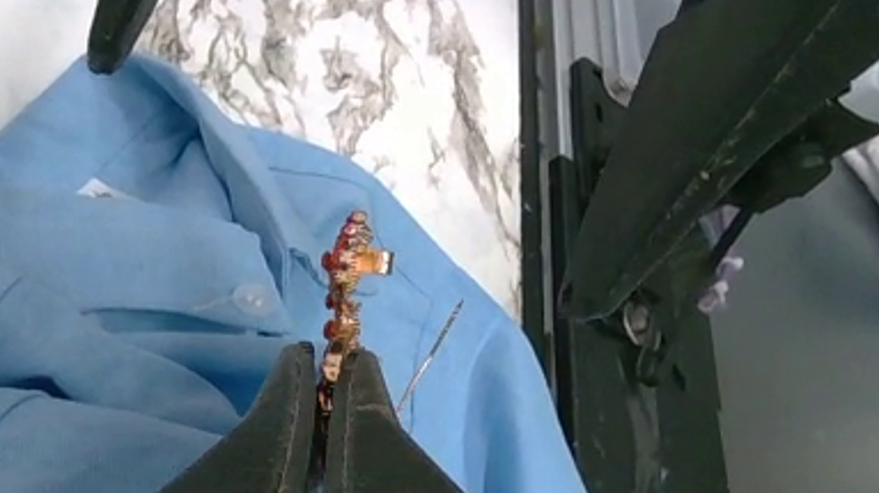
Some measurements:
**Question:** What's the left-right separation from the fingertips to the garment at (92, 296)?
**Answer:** Left: 0.057m

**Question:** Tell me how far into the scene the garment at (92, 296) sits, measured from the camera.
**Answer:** 0.206m

